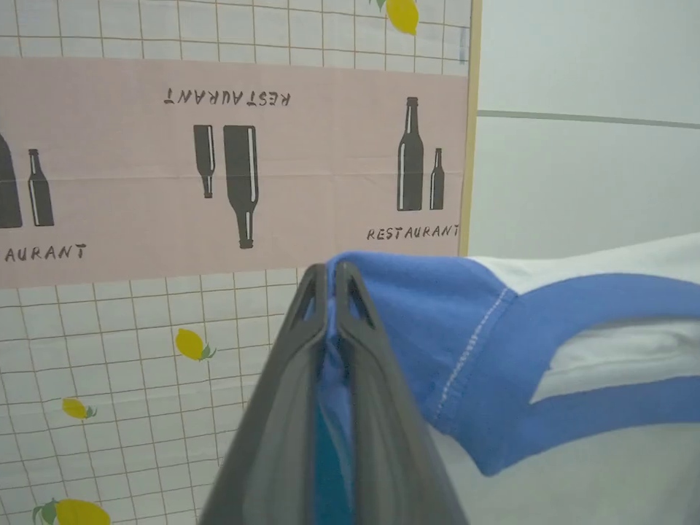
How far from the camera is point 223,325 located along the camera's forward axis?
0.548 metres

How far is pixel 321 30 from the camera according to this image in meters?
0.501

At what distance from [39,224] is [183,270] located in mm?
197

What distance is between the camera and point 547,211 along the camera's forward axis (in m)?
0.949

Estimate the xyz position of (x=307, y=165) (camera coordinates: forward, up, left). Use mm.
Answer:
(534, 147, 65)

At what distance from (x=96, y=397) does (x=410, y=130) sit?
2.111ft

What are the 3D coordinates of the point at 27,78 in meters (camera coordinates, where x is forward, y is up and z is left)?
(0.397, 0.234, 0.408)

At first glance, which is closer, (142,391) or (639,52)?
(142,391)

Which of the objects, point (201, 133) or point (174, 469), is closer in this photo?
point (201, 133)

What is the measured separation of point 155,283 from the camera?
502 millimetres

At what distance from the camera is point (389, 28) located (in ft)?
1.743

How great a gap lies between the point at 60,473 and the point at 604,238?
1.337 m

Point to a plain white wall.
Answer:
(612,110)

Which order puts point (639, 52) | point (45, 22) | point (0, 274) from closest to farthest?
point (45, 22)
point (0, 274)
point (639, 52)

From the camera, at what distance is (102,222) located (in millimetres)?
461

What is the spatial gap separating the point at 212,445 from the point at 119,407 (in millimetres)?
163

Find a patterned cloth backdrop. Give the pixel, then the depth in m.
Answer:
(71, 181), 0.439 m

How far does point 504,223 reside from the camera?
0.914 meters

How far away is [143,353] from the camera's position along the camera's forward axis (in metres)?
0.519

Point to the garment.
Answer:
(582, 378)
